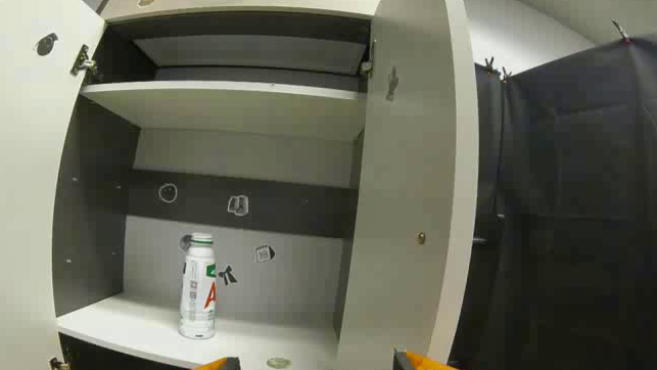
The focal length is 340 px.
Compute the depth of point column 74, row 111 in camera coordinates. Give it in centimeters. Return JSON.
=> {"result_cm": 40}
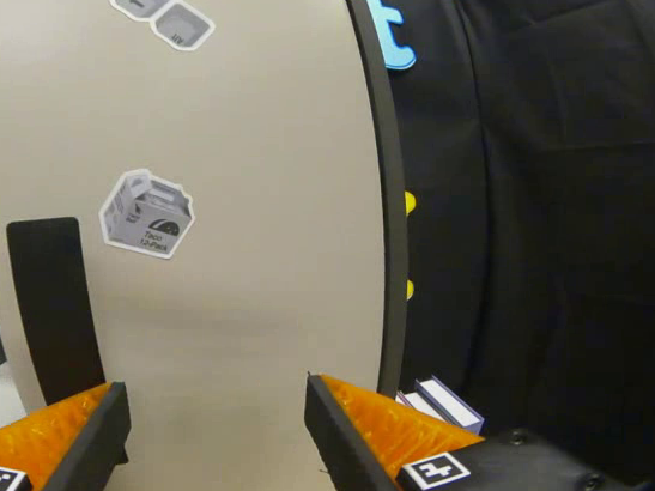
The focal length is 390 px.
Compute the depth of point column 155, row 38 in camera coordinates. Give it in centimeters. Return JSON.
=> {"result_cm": 22}
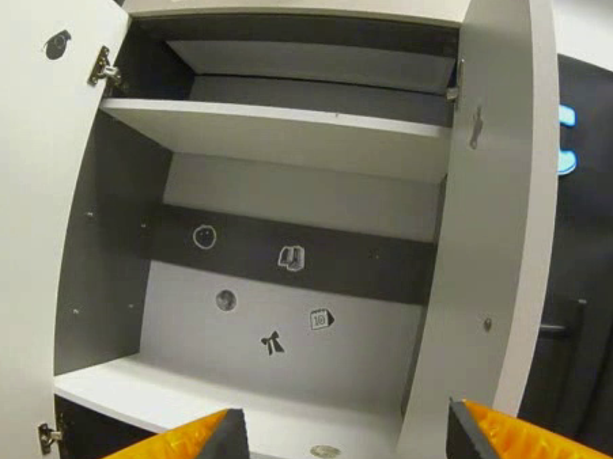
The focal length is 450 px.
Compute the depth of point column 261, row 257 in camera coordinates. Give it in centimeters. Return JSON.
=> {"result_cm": 77}
